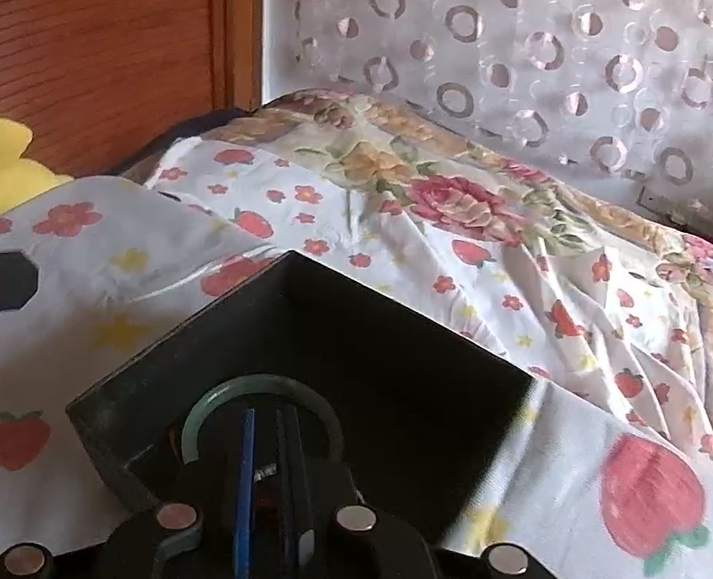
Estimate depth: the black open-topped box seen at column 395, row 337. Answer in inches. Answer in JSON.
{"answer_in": 8.3}

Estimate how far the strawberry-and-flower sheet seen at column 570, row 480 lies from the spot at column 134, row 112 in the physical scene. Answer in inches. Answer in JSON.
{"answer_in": 42.1}

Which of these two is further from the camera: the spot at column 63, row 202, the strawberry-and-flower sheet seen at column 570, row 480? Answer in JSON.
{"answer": "spot at column 63, row 202"}

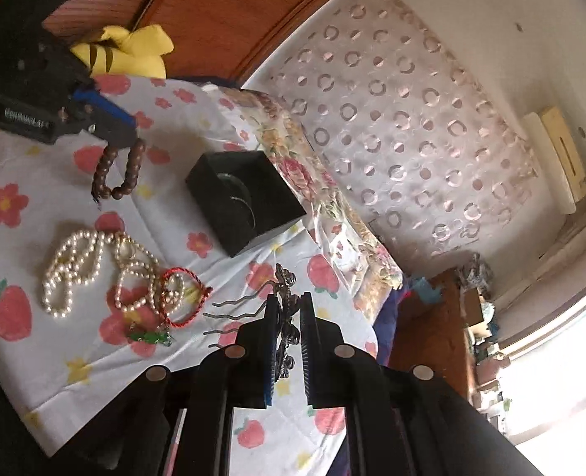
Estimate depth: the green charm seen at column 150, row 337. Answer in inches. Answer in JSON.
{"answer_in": 7.8}

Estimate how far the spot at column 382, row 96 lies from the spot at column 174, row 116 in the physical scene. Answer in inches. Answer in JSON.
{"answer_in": 74.1}

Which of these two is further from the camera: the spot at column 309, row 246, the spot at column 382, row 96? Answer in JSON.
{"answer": "spot at column 382, row 96"}

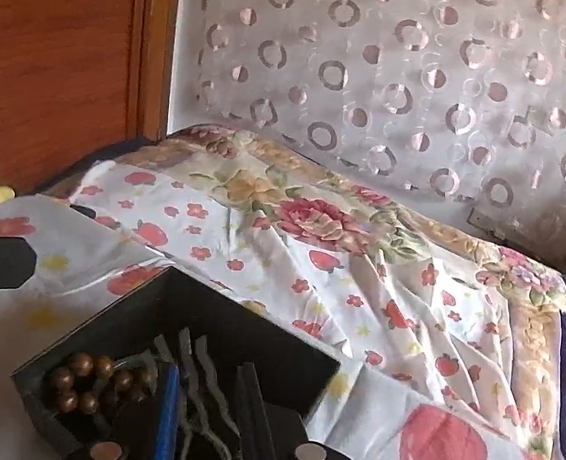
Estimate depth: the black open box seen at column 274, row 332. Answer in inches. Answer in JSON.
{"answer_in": 9.0}

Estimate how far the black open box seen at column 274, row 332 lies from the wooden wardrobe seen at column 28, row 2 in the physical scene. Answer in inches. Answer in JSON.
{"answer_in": 37.6}

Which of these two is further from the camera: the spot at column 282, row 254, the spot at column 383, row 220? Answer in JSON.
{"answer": "spot at column 383, row 220"}

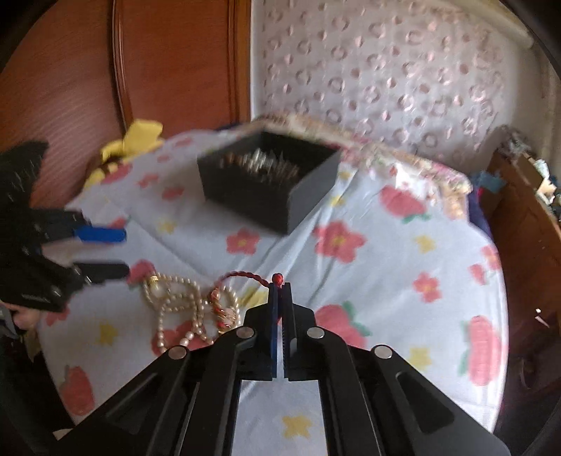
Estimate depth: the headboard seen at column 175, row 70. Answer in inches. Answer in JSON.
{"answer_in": 27.5}

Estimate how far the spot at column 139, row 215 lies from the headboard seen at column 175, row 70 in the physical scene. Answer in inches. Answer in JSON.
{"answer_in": 36.5}

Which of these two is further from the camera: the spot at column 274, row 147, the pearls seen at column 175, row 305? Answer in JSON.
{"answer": "spot at column 274, row 147"}

